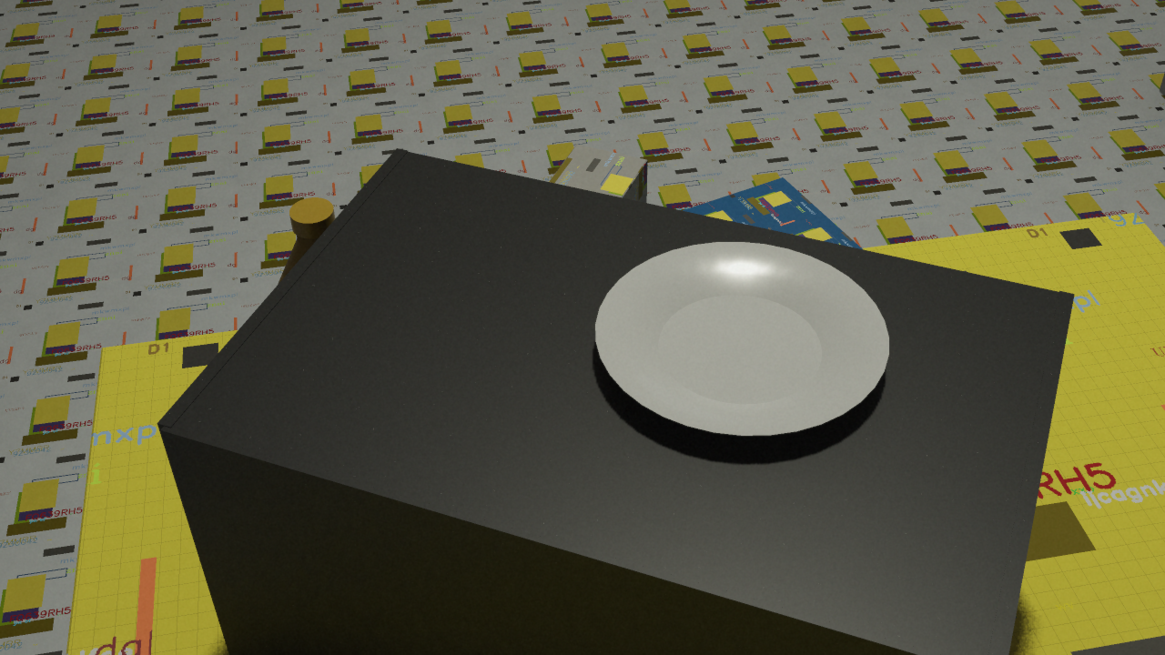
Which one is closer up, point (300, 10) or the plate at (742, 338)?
plate at (742, 338)
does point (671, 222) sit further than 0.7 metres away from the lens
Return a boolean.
true
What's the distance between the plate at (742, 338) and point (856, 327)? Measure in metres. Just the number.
0.066
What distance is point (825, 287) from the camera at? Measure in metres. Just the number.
0.806
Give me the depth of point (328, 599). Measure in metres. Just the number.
0.789
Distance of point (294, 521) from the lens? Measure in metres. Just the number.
0.750
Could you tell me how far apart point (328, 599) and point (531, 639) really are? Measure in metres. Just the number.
0.132
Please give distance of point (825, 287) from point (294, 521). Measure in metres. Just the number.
0.335
